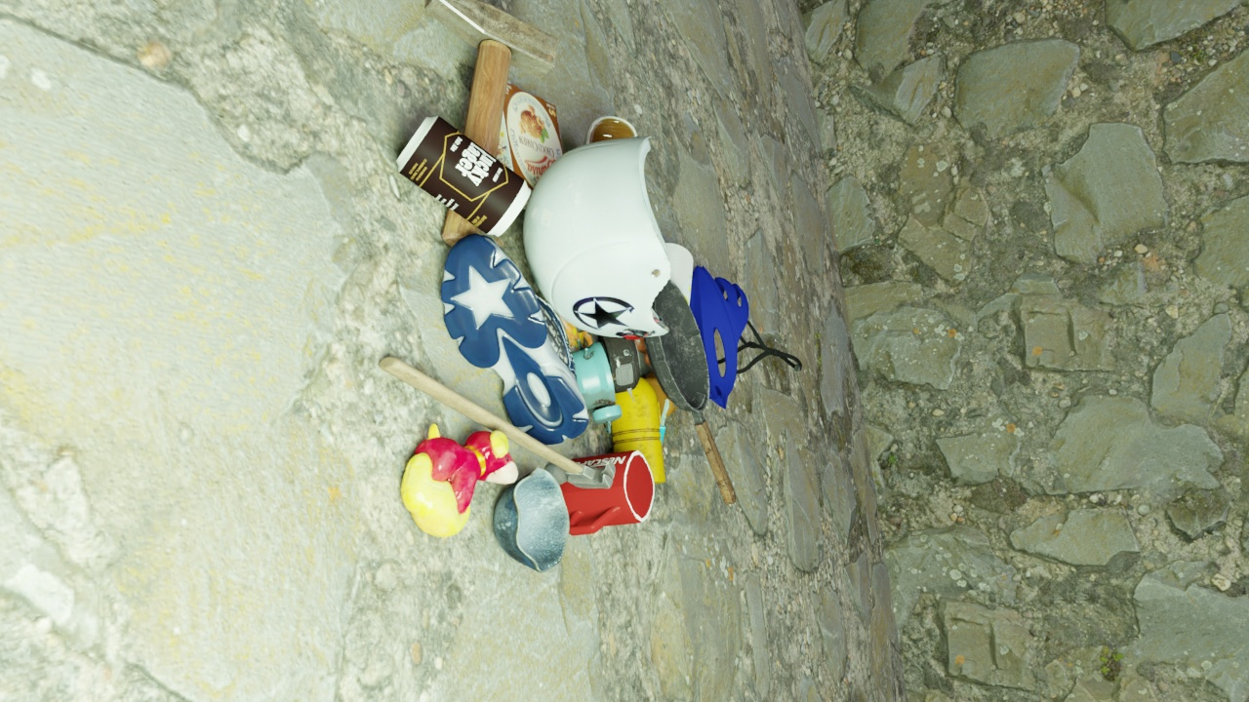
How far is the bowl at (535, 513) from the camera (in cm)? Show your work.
Edge pixels: (537, 468), (538, 571)
Real span parallel to the image plane ~ 11.3 cm
Apparent span = sqrt((538 - 537)**2 + (571 - 468)**2) = 103 px
Focal length ~ 900 px
Distance = focal length * real span / apparent span = 900 * 11.3 / 103 = 98.7 cm
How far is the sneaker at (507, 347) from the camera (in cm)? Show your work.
Edge pixels: (447, 252), (582, 433)
Real span parallel to the image plane ~ 25.9 cm
Apparent span = sqrt((582 - 447)**2 + (433 - 252)**2) = 226 px
Distance = focal length * real span / apparent span = 900 * 25.9 / 226 = 103.1 cm
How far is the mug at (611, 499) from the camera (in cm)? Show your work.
Edge pixels: (564, 499), (654, 482)
Real span parallel to the image plane ~ 11.3 cm
Apparent span = sqrt((654 - 564)**2 + (499 - 482)**2) = 92 px
Distance = focal length * real span / apparent span = 900 * 11.3 / 92 = 110.5 cm
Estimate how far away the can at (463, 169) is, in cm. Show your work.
Edge pixels: (410, 138), (517, 216)
Real span parallel to the image plane ~ 13.9 cm
Apparent span = sqrt((517 - 410)**2 + (216 - 138)**2) = 132 px
Distance = focal length * real span / apparent span = 900 * 13.9 / 132 = 94.8 cm
